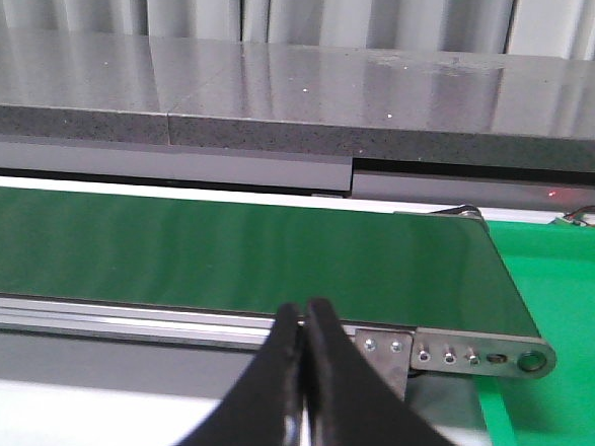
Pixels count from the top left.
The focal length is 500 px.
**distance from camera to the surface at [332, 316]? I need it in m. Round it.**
That's 0.10m.

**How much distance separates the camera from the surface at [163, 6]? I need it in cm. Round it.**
I'd estimate 118cm.

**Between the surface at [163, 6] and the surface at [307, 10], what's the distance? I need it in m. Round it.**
Just about 0.34m.

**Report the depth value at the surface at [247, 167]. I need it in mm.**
623mm.

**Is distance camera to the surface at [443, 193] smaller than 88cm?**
yep

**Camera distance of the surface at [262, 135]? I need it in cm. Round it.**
About 59cm from the camera.

